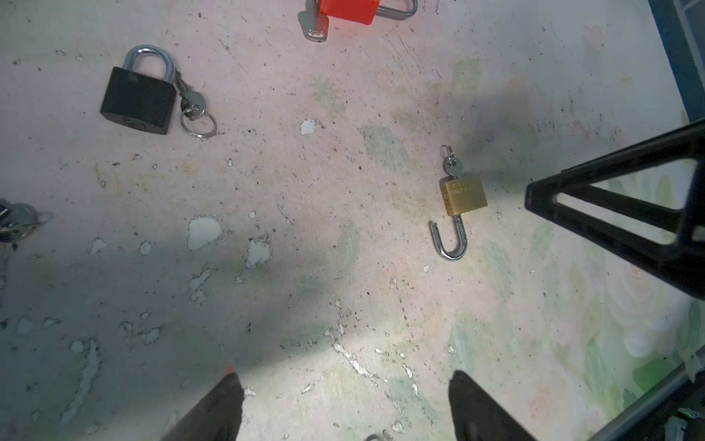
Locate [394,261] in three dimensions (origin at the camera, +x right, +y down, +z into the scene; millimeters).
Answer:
(40, 15, 191)

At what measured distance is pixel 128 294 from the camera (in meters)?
0.142

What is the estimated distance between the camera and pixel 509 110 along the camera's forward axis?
246 millimetres

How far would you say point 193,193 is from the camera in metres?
0.158

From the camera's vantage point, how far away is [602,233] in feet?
0.404

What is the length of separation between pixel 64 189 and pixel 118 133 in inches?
1.64

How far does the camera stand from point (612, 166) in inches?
4.58

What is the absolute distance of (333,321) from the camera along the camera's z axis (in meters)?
0.173

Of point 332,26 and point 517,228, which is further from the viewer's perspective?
point 517,228

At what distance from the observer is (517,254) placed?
0.227 metres

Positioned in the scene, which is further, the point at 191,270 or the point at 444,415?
the point at 444,415

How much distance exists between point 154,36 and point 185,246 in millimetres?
132

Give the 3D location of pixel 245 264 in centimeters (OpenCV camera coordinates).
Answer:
(-6.4, 1.5, 16.2)

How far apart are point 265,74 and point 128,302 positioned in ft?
0.543

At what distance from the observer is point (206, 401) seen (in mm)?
146

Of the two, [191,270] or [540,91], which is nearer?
[191,270]

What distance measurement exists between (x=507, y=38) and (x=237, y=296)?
34.7 centimetres

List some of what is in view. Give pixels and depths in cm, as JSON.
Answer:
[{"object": "black padlock", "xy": [137, 100], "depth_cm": 14.5}]
